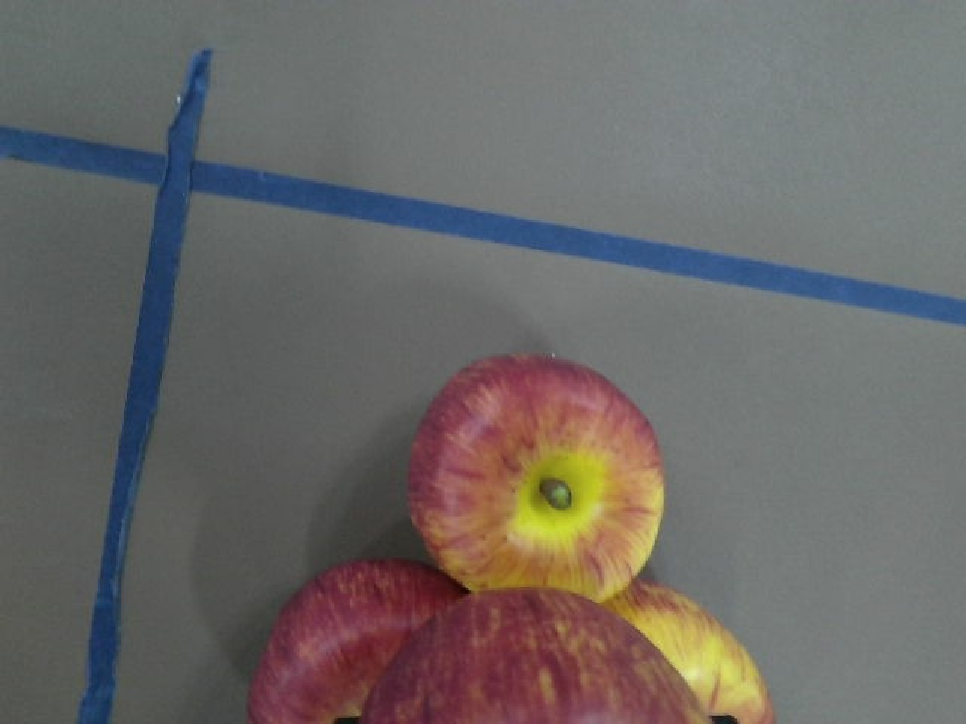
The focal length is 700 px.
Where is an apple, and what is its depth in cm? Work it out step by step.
Position in the image: (538, 471)
Edge pixels: (409, 465), (664, 484)
Span in pixels = sqrt((664 - 409)**2 + (484 - 465)**2) = 256 px
Real span ~ 6.5 cm
Distance from the camera = focal length * real span / span in pixels = 700 * 6.5 / 256 = 17.8 cm
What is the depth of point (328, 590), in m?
0.182
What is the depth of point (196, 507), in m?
0.219
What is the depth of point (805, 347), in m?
0.244
